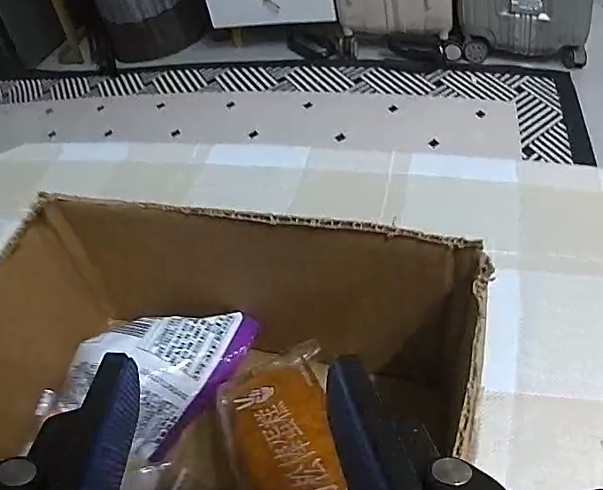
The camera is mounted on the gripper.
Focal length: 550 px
Could you estimate how far the spot at pixel column 148, row 301 is from the camera? Reply in plain English.
I'd say 26.2 centimetres.
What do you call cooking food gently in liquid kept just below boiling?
Simmering
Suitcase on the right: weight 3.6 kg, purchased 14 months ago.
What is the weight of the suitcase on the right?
The suitcase on the right weighs 3.6 kg.
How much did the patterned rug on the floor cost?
I can't tell the rug's price from the photo.
What depth would a depth sensor at the camera report for the spot at pixel column 214, row 68? Reply in plain English.
About 144.1 centimetres.
The cardboard box located at column 260, row 261 is how far from the camera? Reply in plain English.
I'd say 21.6 centimetres.
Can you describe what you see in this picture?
Your gripper's two dark fingers are reaching over an open cardboard box holding packaged items, on a checked cloth, with a patterned rug and suitcases in the background.
